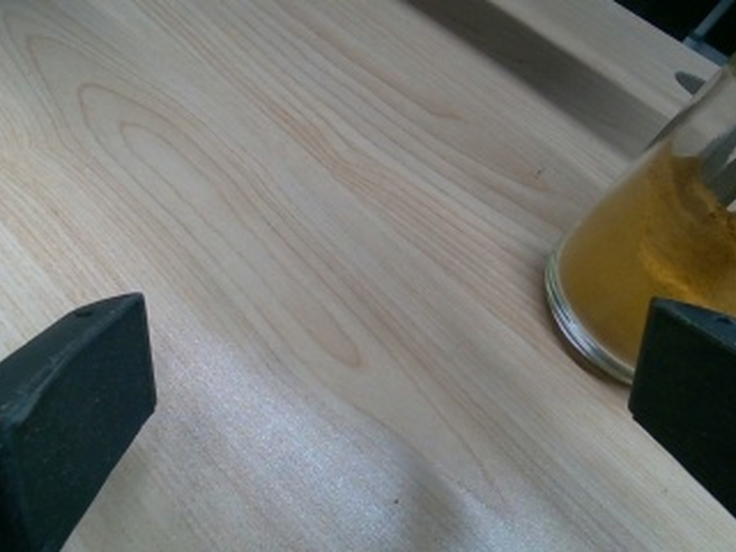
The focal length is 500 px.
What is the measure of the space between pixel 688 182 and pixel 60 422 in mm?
168

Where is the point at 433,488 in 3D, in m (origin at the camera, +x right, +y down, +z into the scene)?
(0.019, 0.063, 0.148)

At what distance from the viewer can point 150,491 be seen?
0.121 m

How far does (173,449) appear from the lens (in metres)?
0.128

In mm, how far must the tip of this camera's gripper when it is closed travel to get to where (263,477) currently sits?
60

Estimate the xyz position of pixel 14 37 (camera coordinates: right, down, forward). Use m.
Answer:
(-0.152, -0.103, 0.207)

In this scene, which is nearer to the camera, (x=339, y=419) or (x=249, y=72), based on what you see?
(x=339, y=419)

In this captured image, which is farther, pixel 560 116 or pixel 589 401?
pixel 560 116

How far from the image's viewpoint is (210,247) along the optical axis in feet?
0.573

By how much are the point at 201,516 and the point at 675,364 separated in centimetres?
10.8

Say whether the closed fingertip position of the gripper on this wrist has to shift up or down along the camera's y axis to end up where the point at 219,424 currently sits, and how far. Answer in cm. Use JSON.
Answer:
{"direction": "down", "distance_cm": 3.5}

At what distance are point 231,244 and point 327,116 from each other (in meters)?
0.103

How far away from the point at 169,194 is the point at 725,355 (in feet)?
0.564

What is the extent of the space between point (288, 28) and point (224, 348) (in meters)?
0.216

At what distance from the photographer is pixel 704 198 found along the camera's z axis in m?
0.149

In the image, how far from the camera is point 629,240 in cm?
16.8

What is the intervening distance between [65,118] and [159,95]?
0.137 feet

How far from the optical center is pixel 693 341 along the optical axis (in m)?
0.080

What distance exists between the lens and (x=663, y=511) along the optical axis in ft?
0.566

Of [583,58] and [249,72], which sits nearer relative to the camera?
[249,72]

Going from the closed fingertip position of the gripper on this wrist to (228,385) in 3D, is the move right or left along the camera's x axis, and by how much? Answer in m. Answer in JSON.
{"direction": "left", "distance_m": 0.045}

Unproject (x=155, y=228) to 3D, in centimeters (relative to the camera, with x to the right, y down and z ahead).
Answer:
(-7.4, -1.6, 17.1)

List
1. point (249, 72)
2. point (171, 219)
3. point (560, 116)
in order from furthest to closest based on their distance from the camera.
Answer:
point (560, 116), point (249, 72), point (171, 219)

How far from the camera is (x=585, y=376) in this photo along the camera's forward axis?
19.9 centimetres

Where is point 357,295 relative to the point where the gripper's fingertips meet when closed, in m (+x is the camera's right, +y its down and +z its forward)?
(-0.008, 0.001, 0.072)

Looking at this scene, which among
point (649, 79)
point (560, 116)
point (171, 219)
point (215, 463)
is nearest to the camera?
point (215, 463)

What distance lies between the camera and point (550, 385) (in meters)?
0.190
